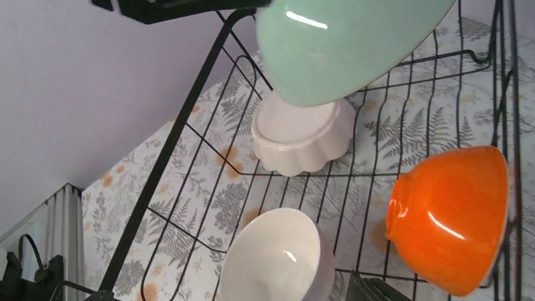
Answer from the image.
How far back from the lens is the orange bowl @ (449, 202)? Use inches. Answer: 9.6
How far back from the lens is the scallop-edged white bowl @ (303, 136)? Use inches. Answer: 16.2
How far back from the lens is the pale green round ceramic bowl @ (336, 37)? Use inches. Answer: 6.7
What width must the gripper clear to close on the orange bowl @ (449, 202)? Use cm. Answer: 8.7
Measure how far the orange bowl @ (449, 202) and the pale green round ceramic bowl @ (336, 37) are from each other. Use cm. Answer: 15.5
